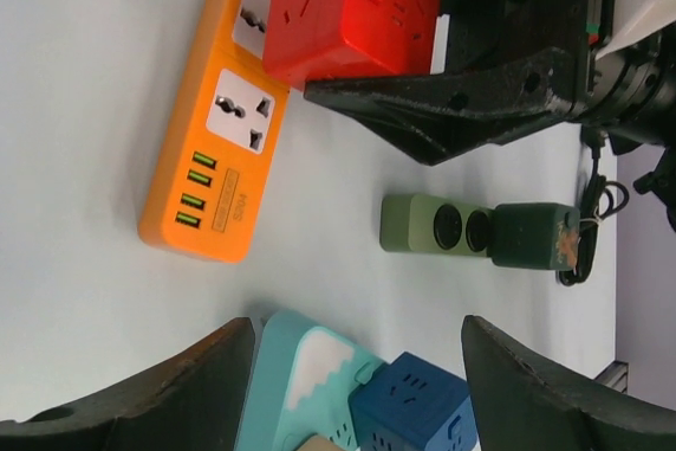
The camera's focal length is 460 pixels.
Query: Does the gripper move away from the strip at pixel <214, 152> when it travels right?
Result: Yes.
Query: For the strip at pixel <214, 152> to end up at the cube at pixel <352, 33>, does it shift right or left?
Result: Right.
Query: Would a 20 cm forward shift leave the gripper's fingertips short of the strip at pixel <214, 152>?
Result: No.
